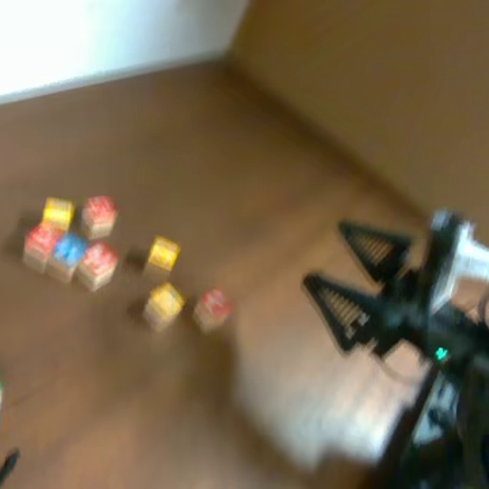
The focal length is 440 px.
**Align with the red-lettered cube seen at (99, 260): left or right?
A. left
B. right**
A

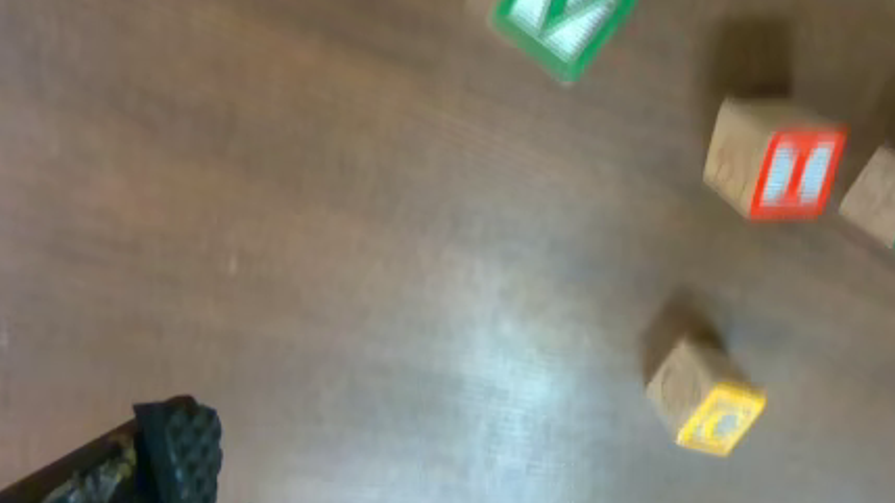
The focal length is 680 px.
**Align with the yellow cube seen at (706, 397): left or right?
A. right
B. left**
A

